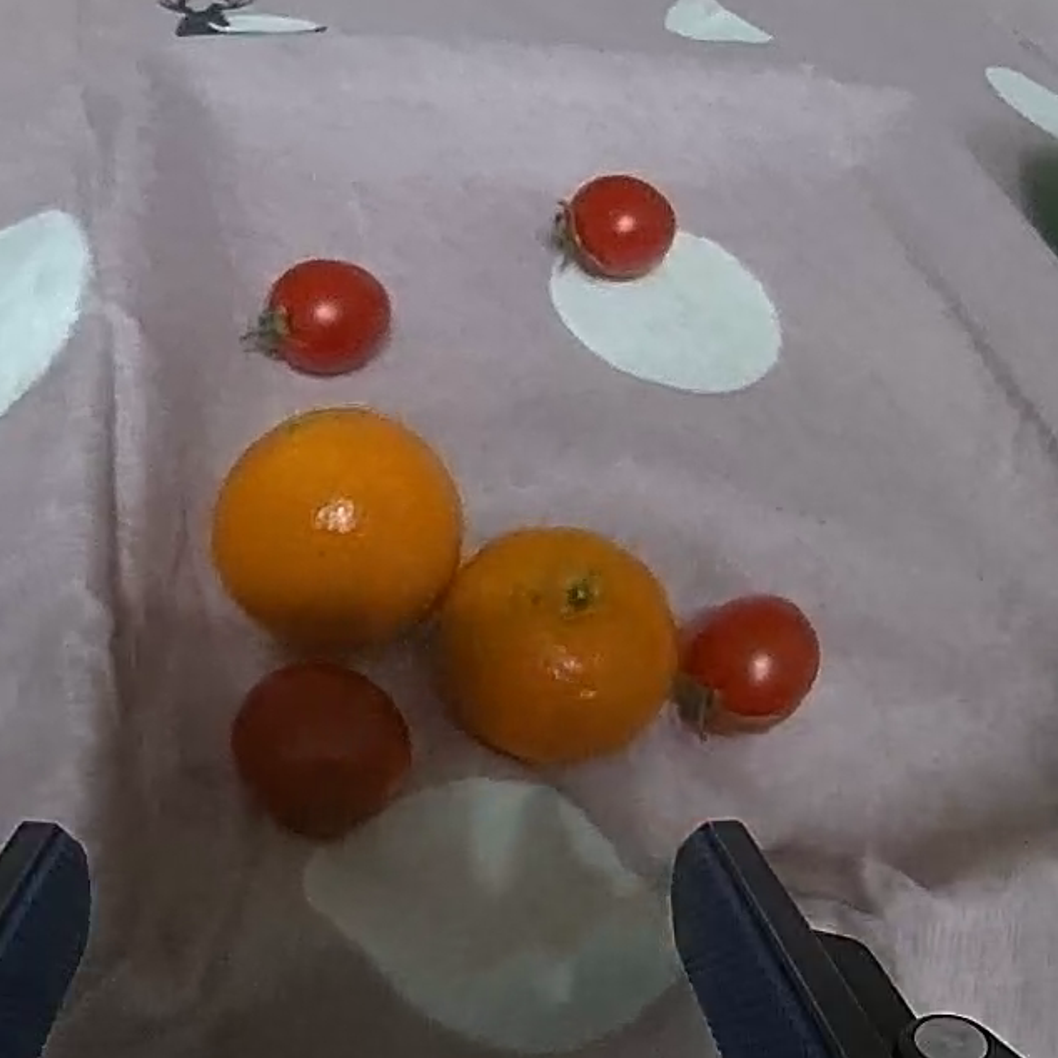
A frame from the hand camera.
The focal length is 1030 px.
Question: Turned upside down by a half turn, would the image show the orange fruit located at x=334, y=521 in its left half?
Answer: no

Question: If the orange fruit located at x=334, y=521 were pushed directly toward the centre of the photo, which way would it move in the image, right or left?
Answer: right

